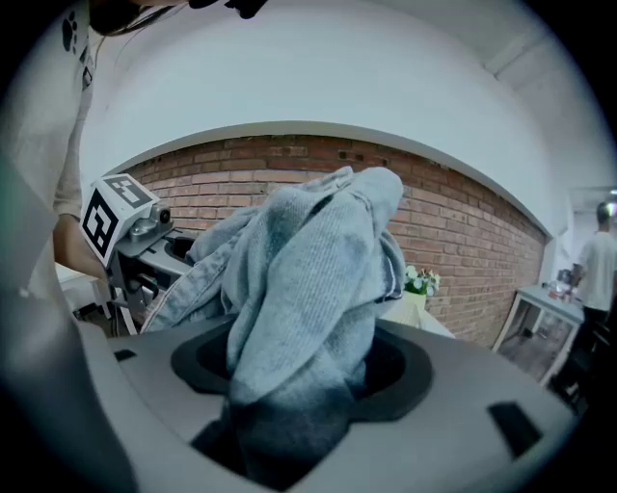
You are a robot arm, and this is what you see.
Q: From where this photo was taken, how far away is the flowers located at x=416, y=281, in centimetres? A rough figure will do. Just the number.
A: 48
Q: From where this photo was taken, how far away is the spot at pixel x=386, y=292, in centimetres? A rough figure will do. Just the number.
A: 8
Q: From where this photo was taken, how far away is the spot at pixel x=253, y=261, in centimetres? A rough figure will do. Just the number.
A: 8
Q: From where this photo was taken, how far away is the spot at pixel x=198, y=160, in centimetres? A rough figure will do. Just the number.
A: 57
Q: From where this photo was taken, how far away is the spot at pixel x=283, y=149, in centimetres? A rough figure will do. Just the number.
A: 55
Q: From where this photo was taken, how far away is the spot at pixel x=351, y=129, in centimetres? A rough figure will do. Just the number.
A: 43
